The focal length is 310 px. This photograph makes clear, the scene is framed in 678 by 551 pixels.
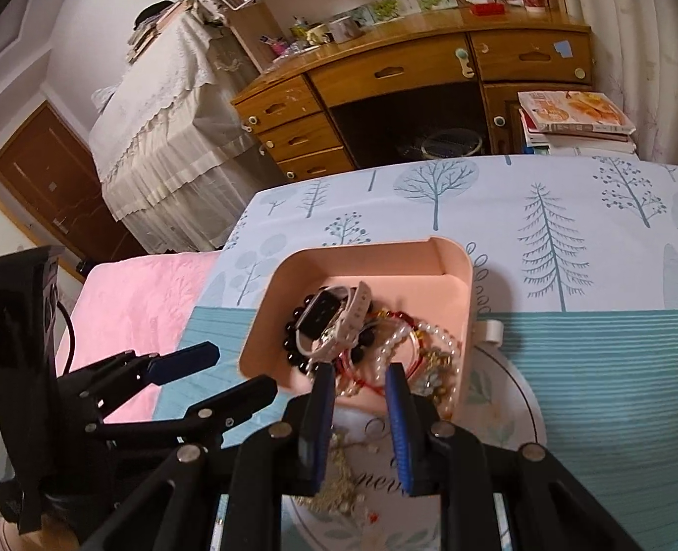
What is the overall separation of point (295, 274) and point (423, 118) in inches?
43.14

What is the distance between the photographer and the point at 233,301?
36.1cm

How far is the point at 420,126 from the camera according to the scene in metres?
1.120

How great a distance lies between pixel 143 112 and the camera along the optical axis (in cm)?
111.0

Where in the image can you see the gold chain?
(338,476)

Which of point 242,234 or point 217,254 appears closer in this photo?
point 242,234

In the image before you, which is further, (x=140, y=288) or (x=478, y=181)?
(x=140, y=288)

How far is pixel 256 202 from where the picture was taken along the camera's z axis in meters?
0.478

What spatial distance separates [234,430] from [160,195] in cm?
154.2

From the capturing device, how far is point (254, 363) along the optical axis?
9.78 inches

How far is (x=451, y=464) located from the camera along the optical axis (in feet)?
0.195

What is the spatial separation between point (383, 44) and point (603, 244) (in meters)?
0.772

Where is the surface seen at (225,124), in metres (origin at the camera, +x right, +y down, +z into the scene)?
(-0.469, -0.617, 1.063)

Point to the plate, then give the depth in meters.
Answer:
[516,397], 0.168 meters

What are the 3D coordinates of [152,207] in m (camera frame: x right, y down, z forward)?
(-1.113, -0.417, 1.527)

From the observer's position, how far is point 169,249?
189.7cm

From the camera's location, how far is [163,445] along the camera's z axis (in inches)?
4.06

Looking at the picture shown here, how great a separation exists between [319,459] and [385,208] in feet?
0.961
